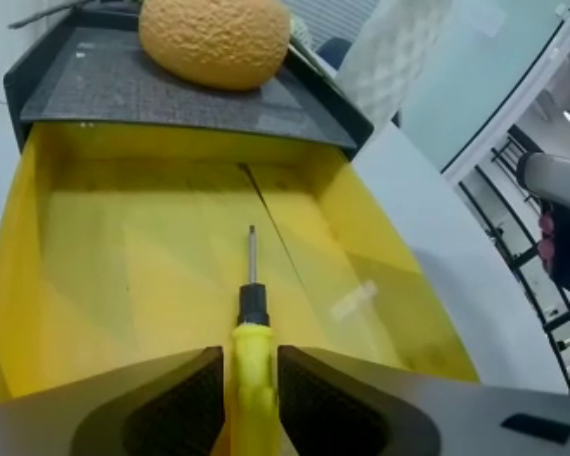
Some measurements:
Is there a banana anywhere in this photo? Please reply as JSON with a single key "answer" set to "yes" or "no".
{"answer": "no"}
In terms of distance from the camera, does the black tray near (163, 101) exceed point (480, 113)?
no
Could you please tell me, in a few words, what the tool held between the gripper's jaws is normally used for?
Turning screws
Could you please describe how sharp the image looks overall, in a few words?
Slightly soft and blurry
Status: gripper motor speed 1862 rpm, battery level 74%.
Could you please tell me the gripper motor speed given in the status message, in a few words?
1862 rpm
